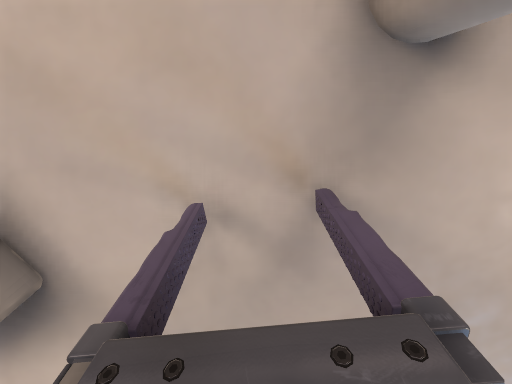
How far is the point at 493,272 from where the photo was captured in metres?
0.206

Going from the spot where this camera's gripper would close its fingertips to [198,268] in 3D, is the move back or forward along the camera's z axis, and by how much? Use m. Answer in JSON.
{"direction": "forward", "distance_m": 0.037}

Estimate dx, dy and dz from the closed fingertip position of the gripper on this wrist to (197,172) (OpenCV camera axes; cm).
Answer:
(-4.7, -2.5, 0.4)

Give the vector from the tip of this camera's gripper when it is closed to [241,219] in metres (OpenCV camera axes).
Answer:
(-0.014, 0.012, 0.019)

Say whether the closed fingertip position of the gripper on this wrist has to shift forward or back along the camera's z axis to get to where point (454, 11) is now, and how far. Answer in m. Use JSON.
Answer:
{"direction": "back", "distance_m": 0.071}

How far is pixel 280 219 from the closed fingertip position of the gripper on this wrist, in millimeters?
28

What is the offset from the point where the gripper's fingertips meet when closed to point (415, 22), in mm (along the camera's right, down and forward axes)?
(78, -96, -52)

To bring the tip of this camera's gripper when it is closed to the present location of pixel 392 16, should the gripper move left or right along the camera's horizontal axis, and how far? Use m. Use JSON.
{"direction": "right", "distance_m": 0.070}

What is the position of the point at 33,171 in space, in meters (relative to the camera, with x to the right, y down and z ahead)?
(-0.167, -0.015, 0.172)

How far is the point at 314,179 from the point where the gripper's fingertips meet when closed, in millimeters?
47

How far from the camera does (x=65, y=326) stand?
23.3 centimetres

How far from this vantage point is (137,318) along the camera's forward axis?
7.8cm

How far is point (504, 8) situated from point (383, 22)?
0.057m

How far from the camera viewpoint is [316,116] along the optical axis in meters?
0.156

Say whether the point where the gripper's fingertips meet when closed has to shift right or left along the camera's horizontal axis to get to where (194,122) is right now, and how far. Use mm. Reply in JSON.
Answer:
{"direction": "left", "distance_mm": 45}

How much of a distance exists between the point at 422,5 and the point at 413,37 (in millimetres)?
31

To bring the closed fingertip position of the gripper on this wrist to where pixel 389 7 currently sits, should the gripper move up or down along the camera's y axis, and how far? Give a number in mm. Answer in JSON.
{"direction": "up", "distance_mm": 107}

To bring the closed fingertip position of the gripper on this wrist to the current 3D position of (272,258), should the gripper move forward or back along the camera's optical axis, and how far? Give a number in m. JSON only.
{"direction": "forward", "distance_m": 0.033}

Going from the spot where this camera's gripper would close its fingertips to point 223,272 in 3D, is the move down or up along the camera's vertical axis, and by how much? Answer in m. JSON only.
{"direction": "down", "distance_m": 0.062}

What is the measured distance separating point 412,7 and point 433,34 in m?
0.024
